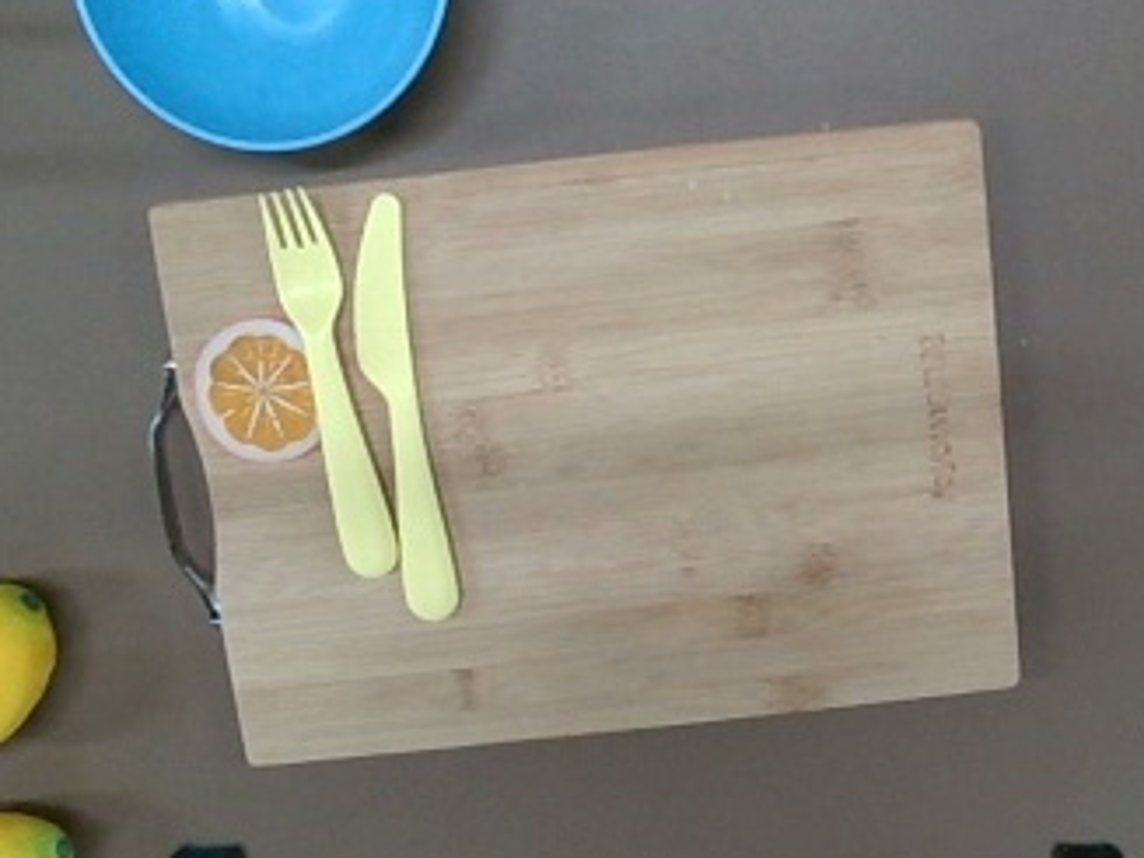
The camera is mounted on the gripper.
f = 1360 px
**If someone looks at this photo as it is, which side, left or right, should they search for the pale yellow knife at (x=383, y=292)?**
left

**If this image were displayed mirrored, would the orange at (x=257, y=400) show up on the left or right half?**
right

